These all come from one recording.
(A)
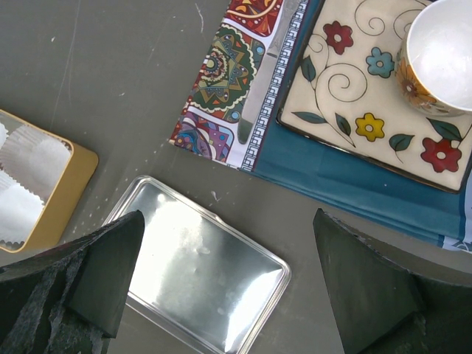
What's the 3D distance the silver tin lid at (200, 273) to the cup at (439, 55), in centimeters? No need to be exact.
35
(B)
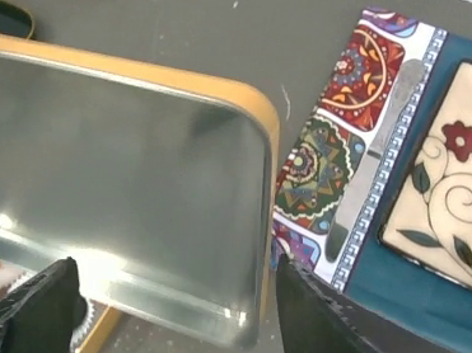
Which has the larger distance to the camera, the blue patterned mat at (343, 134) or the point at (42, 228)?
blue patterned mat at (343, 134)
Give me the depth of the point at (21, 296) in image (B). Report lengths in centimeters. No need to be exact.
10
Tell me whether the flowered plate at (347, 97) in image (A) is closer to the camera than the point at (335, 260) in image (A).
No.
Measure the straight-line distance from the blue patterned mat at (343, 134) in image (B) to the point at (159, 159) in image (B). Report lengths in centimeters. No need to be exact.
37
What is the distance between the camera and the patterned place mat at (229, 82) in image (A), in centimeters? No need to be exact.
33
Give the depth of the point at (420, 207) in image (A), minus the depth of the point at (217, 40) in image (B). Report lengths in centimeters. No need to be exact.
-24
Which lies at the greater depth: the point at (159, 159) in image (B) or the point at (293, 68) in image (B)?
point at (293, 68) in image (B)
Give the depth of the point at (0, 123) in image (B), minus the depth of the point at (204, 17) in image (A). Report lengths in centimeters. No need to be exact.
-18
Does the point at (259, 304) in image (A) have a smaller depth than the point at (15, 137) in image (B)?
No.
